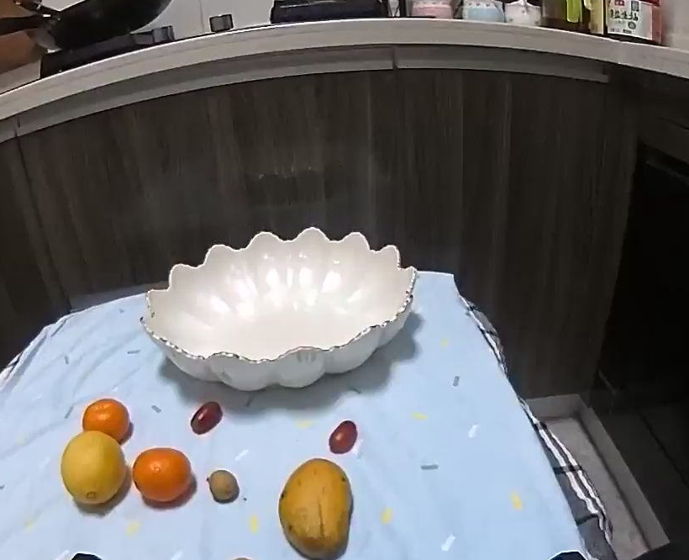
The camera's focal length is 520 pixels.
(1) Depth order question: does the spot at (329, 68) come after the spot at (333, 467) going away from the camera? (yes/no)
Solution: Yes
(2) How far does the camera sit from the spot at (639, 509)? Reply in plain English.
Solution: I'd say 78.4 cm.
(3) Of the spot at (11, 291) and the spot at (246, 283), which sits deeper in the scene? Reply in plain English.
Solution: I think the spot at (11, 291).
(4) Depth estimate for the spot at (69, 13), please. Reply in plain English.
Solution: The depth is 77.7 cm.
(5) I want to know how far the spot at (131, 34) is from the camera. Reply in plain English.
Solution: Its depth is about 84.4 cm.
(6) The spot at (246, 283) from the spot at (333, 467), distance? Reply in plain English.
Solution: Approximately 33.3 cm.
